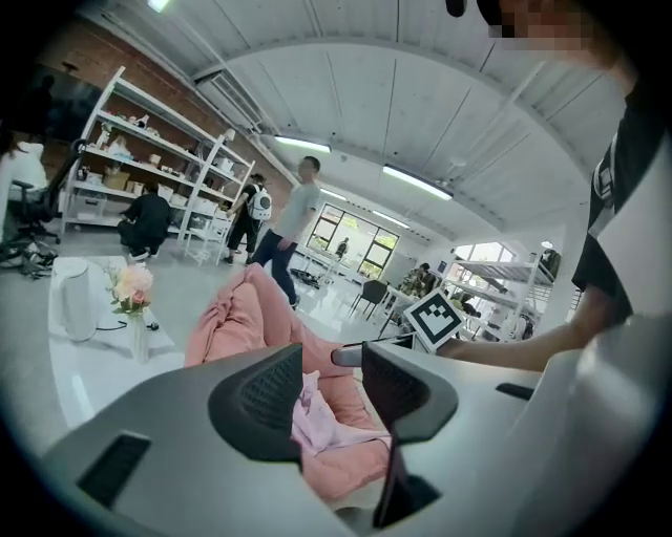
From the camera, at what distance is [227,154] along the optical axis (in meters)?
2.682

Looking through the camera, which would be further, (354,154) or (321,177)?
(321,177)

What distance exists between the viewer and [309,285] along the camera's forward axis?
3.848m

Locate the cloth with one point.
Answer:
(320,425)

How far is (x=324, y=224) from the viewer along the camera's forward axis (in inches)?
219.58

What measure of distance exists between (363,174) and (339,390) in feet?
14.543

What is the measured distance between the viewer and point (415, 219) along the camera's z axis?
15.395 feet

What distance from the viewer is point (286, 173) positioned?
197.81 inches

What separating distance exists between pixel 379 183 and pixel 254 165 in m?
3.615

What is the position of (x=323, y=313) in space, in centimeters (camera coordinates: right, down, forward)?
(-21.6, 90.0, 288.5)

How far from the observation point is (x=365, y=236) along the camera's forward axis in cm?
538.0

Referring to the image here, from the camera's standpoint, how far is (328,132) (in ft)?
8.799

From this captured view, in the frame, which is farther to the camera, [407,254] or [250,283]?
[407,254]

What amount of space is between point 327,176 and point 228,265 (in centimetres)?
416.3

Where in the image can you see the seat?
(243, 320)

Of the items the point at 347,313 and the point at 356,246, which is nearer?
the point at 347,313

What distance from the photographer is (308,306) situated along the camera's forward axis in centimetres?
283.8

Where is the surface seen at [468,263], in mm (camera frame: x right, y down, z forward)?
(2693, -22, 2670)

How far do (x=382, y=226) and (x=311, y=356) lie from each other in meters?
5.199
